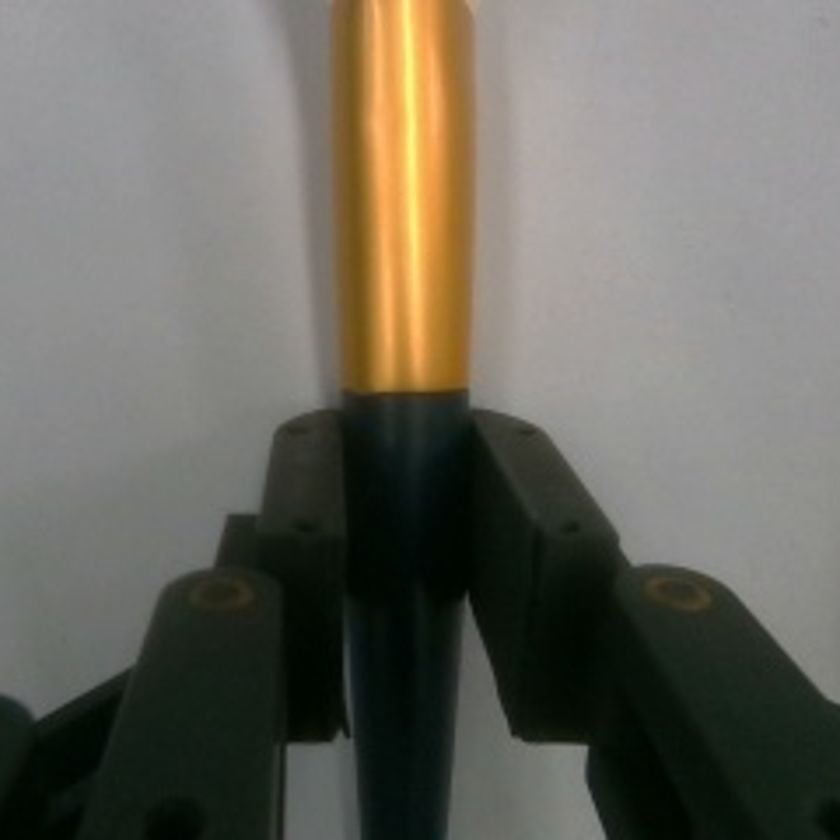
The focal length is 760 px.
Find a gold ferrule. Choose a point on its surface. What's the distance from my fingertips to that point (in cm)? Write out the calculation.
Where the fingertips would meet: pixel (390, 478), depth ≈ 11.2 cm
Gold ferrule: pixel (400, 40), depth ≈ 7.8 cm
Ahead = object depth − fingertip depth = 7.8 − 11.2 = -3.4 cm
Right of the fingertips ≈ -0.2 cm
Down from the fingertips ≈ -4.7 cm
Straight-line distance = √(ahead² + right² + down²) = √((-3.4)² + (-0.2)² + (-4.7)²) = 5.8 cm
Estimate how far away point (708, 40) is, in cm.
10.5
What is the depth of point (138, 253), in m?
0.107
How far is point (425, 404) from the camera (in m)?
0.083
